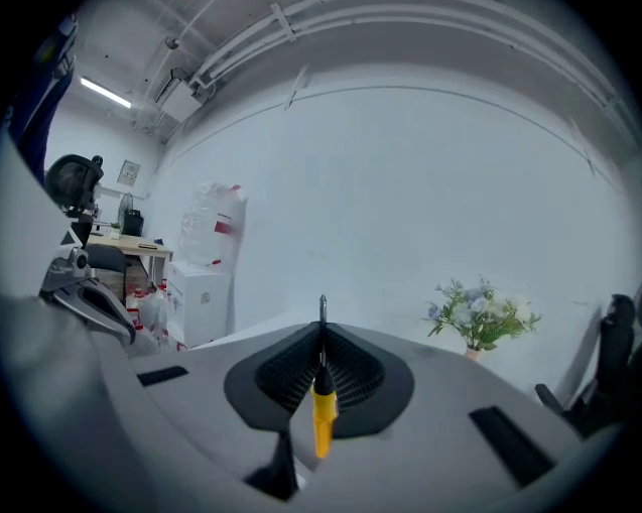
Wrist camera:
1. If you measured straight from the spot at <202, 303> to the spot at <380, 283> with a ruler, what would you get? Answer in metres.
0.901 metres.
2. What's the depth of the spot at <438, 221> in this frame? Answer in metres.
0.503 metres.
3. Depth check: which is nearer the camera, the spot at <334, 349> or the spot at <294, 177>?
The spot at <334, 349>.
